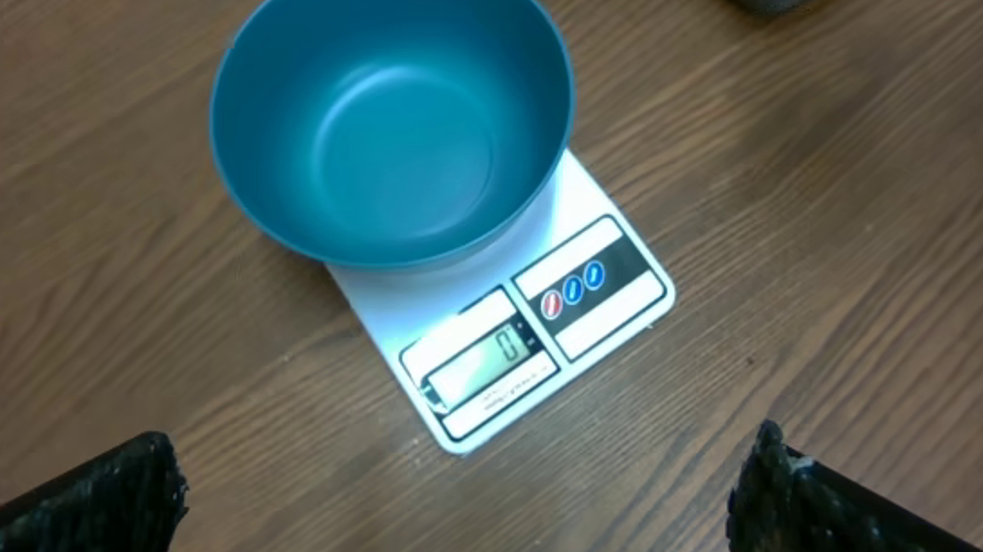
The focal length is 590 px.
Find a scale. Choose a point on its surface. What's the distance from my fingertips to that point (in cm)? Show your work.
Where the fingertips would meet: at (461, 466), depth: about 9.5 cm
Scale: at (491, 327), depth: about 31.2 cm
Forward = object depth - fingertip depth = 31.2 - 9.5 = 21.7 cm
Right of the fingertips: about 1.4 cm
Down from the fingertips: about 0.2 cm
Distance = sqrt(forward^2 + right^2 + down^2) = sqrt(21.7^2 + 1.4^2 + 0.2^2) = 21.7 cm
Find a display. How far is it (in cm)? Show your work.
Pixel: (468, 374)
Opposite edges: (430, 399), (521, 337)
Size in the image = sqrt((521 - 430)^2 + (399 - 337)^2) = 110 px
Physical size: about 5.8 cm
Distance = focal length * physical size / size in the image = 590 * 5.8 / 110 = 31.1 cm
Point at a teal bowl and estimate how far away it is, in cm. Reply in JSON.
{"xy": [390, 116], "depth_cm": 33.4}
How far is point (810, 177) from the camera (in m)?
0.351
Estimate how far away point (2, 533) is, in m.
0.062
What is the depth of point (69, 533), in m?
0.070
